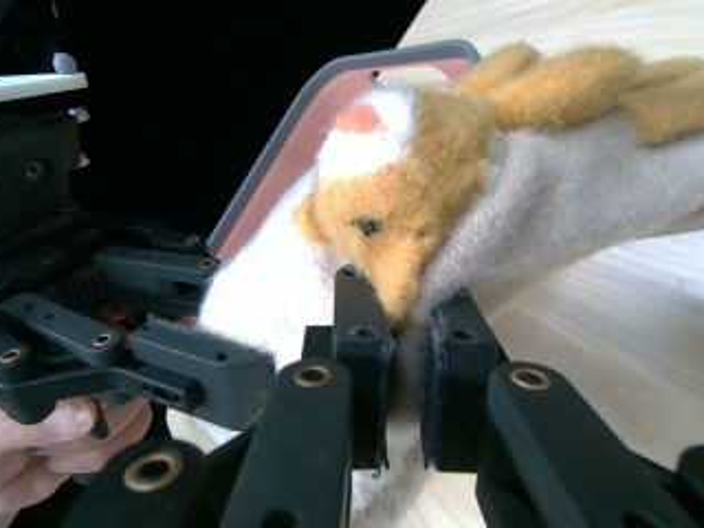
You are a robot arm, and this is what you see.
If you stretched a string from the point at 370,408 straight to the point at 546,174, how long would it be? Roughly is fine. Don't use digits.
five centimetres
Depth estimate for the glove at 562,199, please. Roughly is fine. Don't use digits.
nine centimetres
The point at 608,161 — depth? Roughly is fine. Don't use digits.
nine centimetres
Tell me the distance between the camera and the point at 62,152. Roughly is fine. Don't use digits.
seventeen centimetres
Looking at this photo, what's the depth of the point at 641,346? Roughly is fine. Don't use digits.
twenty-three centimetres
